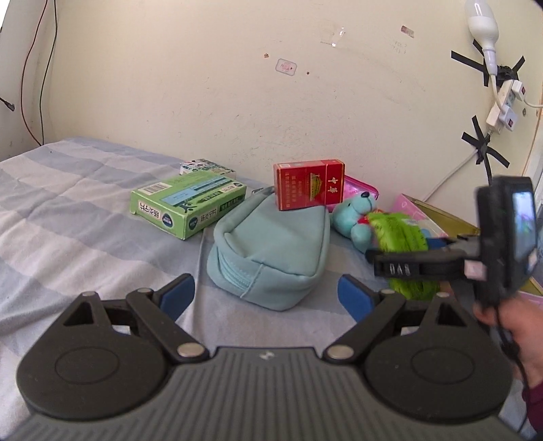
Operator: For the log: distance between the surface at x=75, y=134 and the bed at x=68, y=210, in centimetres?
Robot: roughly 33.1 centimeters
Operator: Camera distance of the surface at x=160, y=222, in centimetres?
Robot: roughly 23.3 centimeters
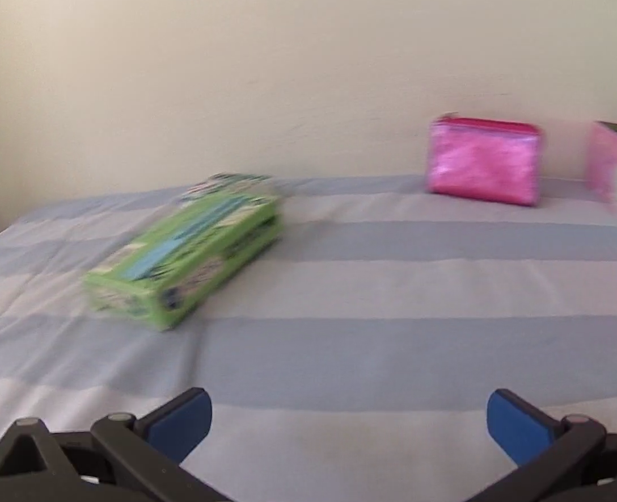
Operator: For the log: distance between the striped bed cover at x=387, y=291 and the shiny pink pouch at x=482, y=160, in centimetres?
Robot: roughly 17.0 centimeters
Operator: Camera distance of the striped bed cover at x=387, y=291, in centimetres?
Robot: roughly 23.9 centimeters
